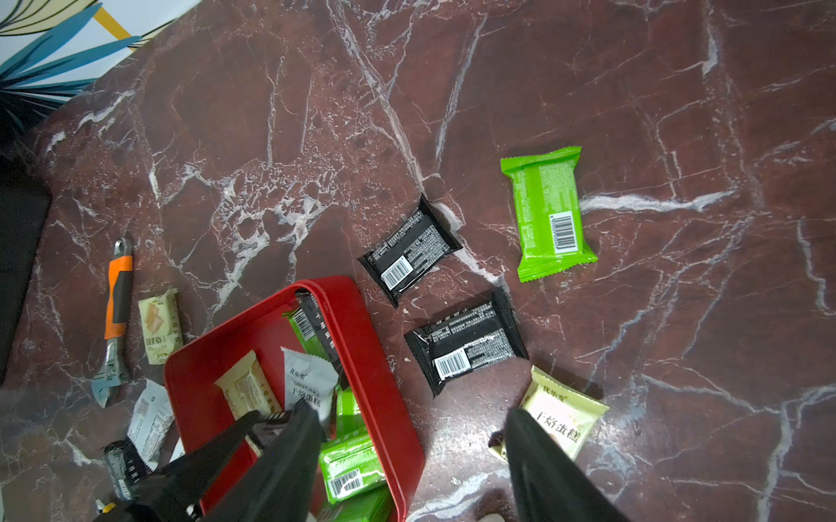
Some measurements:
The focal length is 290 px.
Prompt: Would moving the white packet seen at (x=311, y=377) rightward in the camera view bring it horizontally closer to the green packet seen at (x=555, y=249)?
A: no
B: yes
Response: B

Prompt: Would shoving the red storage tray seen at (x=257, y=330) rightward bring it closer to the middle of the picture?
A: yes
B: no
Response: A

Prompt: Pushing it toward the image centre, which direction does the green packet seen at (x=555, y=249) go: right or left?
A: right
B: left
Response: B

